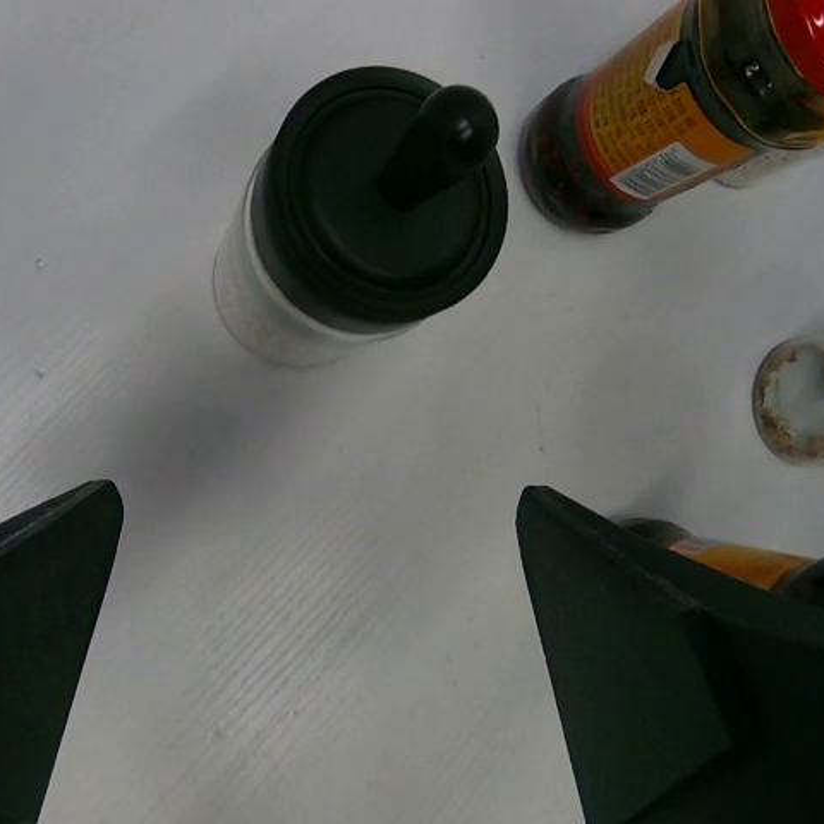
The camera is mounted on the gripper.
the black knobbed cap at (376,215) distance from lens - 14.9 cm.
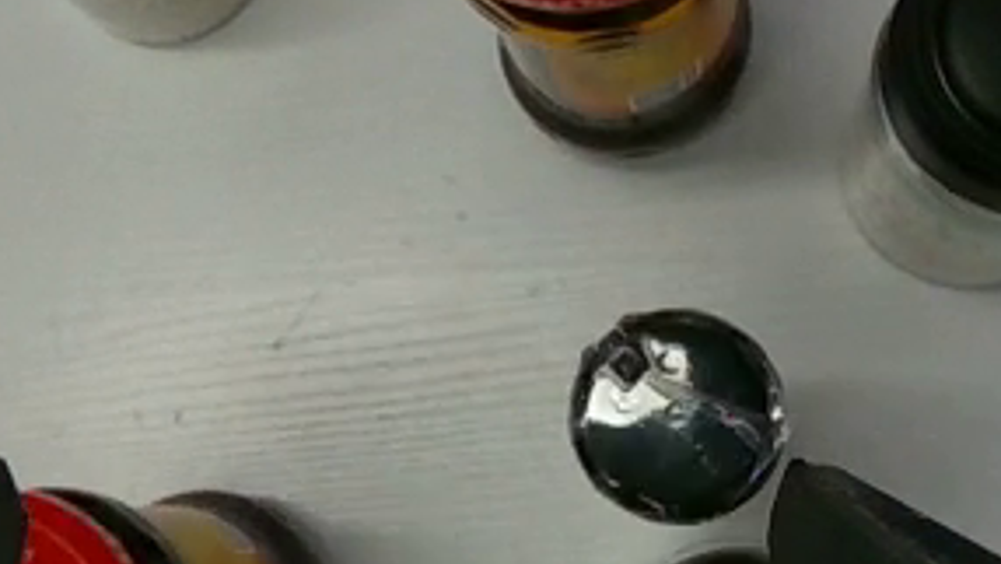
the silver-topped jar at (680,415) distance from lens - 25.9 cm.
